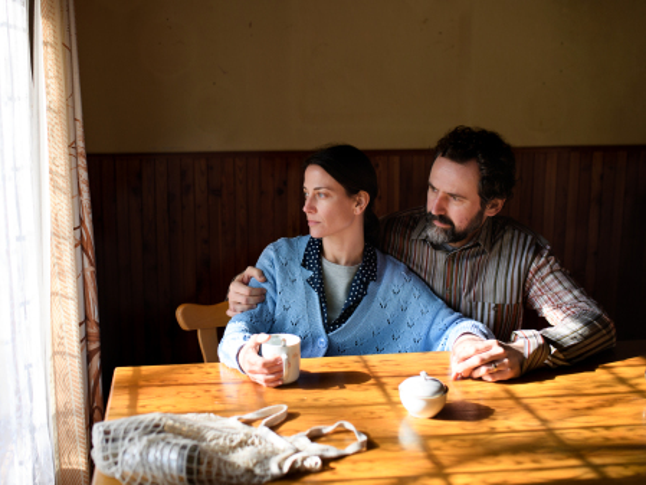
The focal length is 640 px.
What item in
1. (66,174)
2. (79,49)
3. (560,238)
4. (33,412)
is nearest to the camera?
(33,412)

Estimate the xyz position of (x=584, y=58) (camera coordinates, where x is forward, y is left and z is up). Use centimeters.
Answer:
(380, -150, 106)

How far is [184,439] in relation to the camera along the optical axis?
130 centimetres

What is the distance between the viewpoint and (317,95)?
3575mm

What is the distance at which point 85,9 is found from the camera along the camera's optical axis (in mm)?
3299

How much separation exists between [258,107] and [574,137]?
1864 mm

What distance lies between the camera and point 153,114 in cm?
342

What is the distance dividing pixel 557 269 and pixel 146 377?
149cm

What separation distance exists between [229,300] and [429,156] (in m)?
1.86

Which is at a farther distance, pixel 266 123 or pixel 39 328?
pixel 266 123

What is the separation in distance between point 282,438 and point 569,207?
3.02m

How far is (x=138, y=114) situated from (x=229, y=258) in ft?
3.04

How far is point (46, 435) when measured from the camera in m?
2.07

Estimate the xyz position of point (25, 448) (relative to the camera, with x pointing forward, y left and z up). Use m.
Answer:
(1.80, 0.85, -0.59)

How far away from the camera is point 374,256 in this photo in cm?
229

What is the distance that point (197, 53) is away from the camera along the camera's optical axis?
3.42 meters

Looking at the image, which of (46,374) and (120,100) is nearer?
(46,374)

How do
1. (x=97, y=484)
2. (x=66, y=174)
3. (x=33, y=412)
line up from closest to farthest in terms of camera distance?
1. (x=97, y=484)
2. (x=33, y=412)
3. (x=66, y=174)

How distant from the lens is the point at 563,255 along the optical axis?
3965 mm

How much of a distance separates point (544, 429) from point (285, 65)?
2.54 m

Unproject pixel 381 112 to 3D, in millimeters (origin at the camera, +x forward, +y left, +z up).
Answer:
(3658, -330, 729)

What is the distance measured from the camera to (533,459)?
4.57 ft

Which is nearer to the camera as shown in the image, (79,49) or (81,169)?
(81,169)
